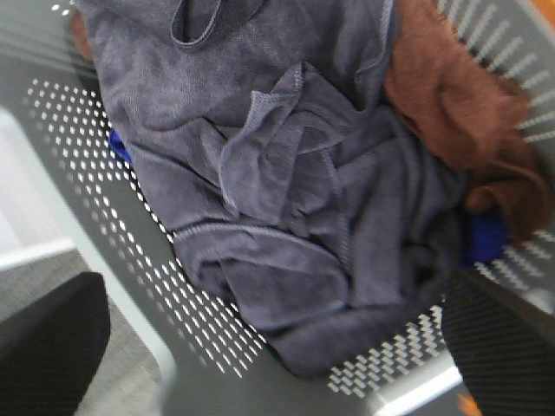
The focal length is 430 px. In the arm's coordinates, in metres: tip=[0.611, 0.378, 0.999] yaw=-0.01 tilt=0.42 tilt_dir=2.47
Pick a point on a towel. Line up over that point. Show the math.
Towel: pixel (286, 198)
Going straight down, the gripper lands at: (363, 207)
Offset right in the image: about -0.061 m
Offset up in the image: about 0.001 m
Image right, in the arm's axes = (cos(yaw), sin(yaw)) = (cos(-0.01), sin(-0.01)) = (1.000, -0.010)
Image up, in the arm's axes = (-sin(yaw), cos(yaw)) = (0.010, 1.000)
Move = offset right * image right + offset up * image up = -0.061 * (1.000, -0.010) + 0.001 * (0.010, 1.000) = (-0.061, 0.002) m
Goal = tip + move = (0.611, 0.378) + (-0.061, 0.002) = (0.550, 0.380) m
Distance to move = sqrt((-0.061)^2 + 0.002^2) = 0.061 m
Lined up before the move (within 0.02 m)? 0.061 >= 0.02, so no
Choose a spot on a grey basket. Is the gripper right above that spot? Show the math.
Grey basket: pixel (200, 321)
Going straight down, the gripper lands at: (363, 207)
Offset right in the image: about -0.098 m
Offset up in the image: about -0.077 m
Image right, in the arm's axes = (cos(yaw), sin(yaw)) = (cos(-0.01), sin(-0.01)) = (1.000, -0.010)
Image up, in the arm's axes = (-sin(yaw), cos(yaw)) = (0.010, 1.000)
Move = offset right * image right + offset up * image up = -0.098 * (1.000, -0.010) + (-0.077) * (0.010, 1.000) = (-0.099, -0.076) m
Goal = tip + move = (0.611, 0.378) + (-0.099, -0.076) = (0.512, 0.302) m
Distance to move = sqrt((-0.099)^2 + (-0.076)^2) = 0.125 m
Lined up (within 0.02 m)? 0.125 >= 0.02, so no
